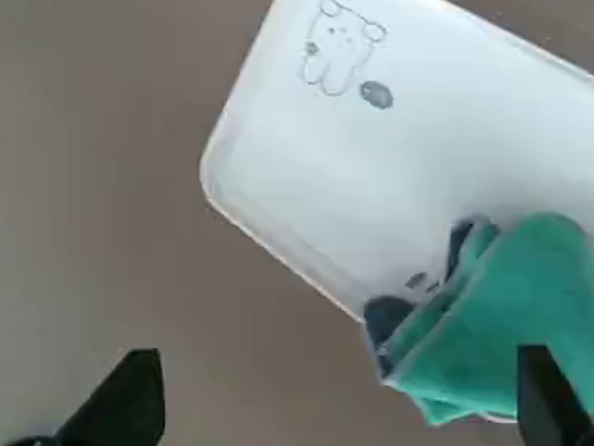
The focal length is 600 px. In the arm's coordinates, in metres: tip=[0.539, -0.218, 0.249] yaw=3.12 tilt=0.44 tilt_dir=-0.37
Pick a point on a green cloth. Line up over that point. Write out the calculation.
Green cloth: at (523, 283)
Where the gripper would land: (518, 240)
Error right in the image: about 0.004 m
Error up in the image: about -0.023 m
Image right, in the arm's axes = (cos(yaw), sin(yaw)) = (cos(3.12), sin(3.12)) = (-1.000, 0.022)
Image up, in the arm's axes = (-sin(yaw), cos(yaw)) = (-0.022, -1.000)
Move = error right * image right + error up * image up = 0.004 * (-1.000, 0.022) + (-0.023) * (-0.022, -1.000) = (-0.003, 0.023) m
Goal = tip + move = (0.539, -0.218) + (-0.003, 0.023) = (0.536, -0.195) m
Length of the move = sqrt((-0.003)^2 + 0.023^2) = 0.023 m
Lined up already (within 0.02 m)? 0.023 >= 0.02, so no
